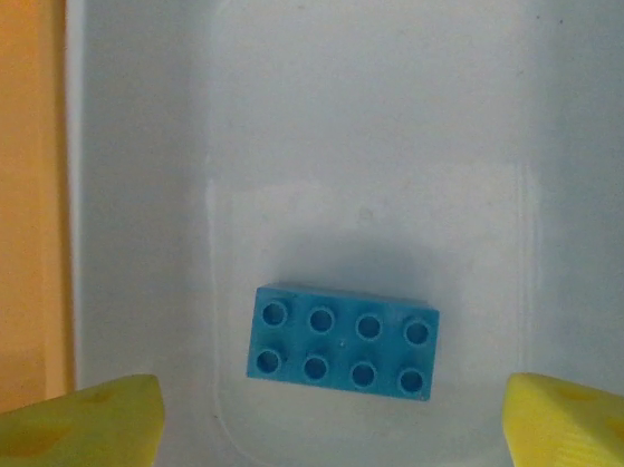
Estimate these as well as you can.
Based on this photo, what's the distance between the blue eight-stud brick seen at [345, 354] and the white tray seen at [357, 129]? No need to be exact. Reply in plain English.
The actual distance between the blue eight-stud brick seen at [345, 354] and the white tray seen at [357, 129] is close to 86 millimetres.
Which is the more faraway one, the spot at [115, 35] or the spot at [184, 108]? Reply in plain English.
Between the spot at [115, 35] and the spot at [184, 108], the object deeper in the scene is the spot at [184, 108].
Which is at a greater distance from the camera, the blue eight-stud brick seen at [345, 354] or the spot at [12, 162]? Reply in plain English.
Between the blue eight-stud brick seen at [345, 354] and the spot at [12, 162], the object deeper in the scene is the spot at [12, 162].
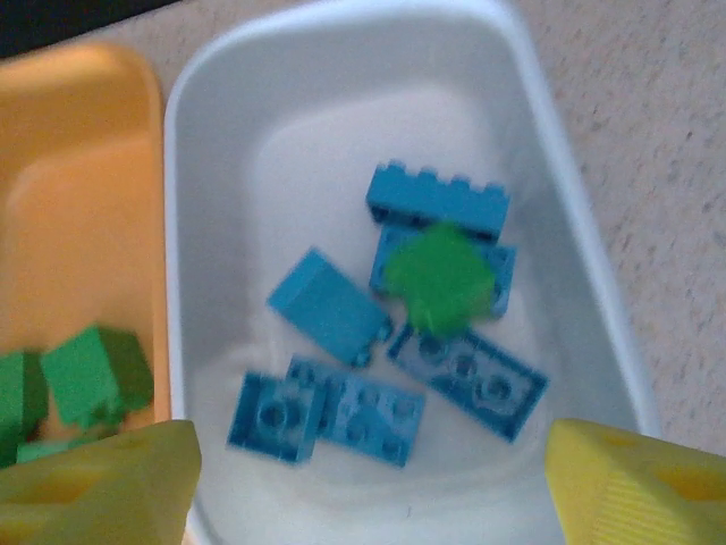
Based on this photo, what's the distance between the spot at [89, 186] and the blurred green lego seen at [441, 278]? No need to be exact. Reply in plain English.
The actual distance between the spot at [89, 186] and the blurred green lego seen at [441, 278] is close to 229 millimetres.
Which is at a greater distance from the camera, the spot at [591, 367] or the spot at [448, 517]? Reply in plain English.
Between the spot at [591, 367] and the spot at [448, 517], the object deeper in the scene is the spot at [448, 517].
